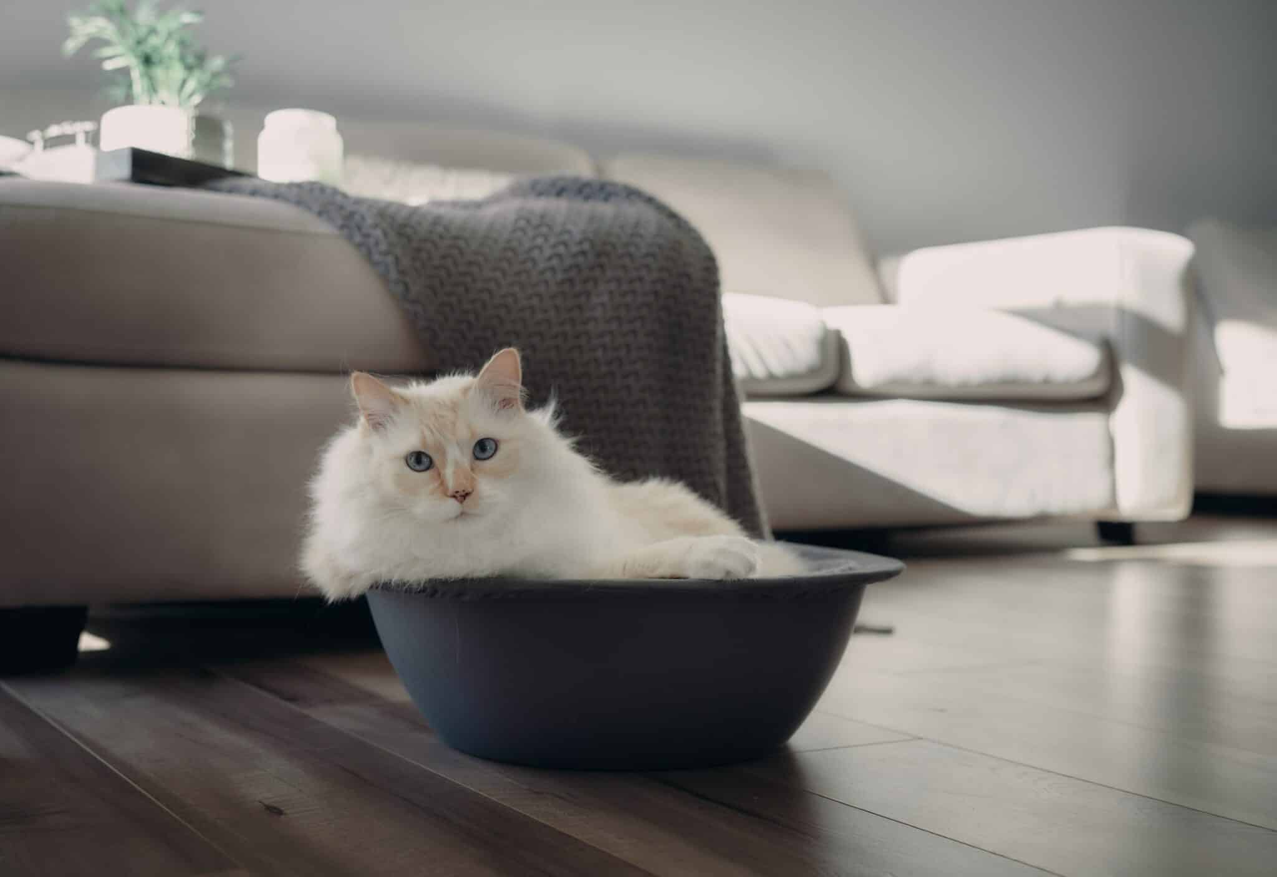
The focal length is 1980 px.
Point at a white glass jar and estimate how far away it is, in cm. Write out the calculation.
Pixel: (299, 147)
Edge pixels: (257, 143), (342, 152)
Span in the image = sqrt((342 - 257)^2 + (152 - 143)^2) = 85 px
Actual span ≈ 9.8 cm
Distance = focal length * actual span / span in the image = 1980 * 9.8 / 85 = 228.3 cm
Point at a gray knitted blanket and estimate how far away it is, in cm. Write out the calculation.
Pixel: (568, 315)
Edge pixels: (231, 177), (741, 422)
Span in the image = sqrt((741 - 231)^2 + (422 - 177)^2) = 566 px
Actual span ≈ 56.5 cm
Distance = focal length * actual span / span in the image = 1980 * 56.5 / 566 = 197.7 cm
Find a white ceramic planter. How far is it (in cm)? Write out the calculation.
Pixel: (168, 133)
Edge pixels: (102, 123), (230, 142)
Span in the image = sqrt((230 - 102)^2 + (142 - 123)^2) = 129 px
Actual span ≈ 14.4 cm
Distance = focal length * actual span / span in the image = 1980 * 14.4 / 129 = 221.0 cm
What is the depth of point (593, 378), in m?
1.96
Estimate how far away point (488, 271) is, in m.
1.96
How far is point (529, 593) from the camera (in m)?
1.50
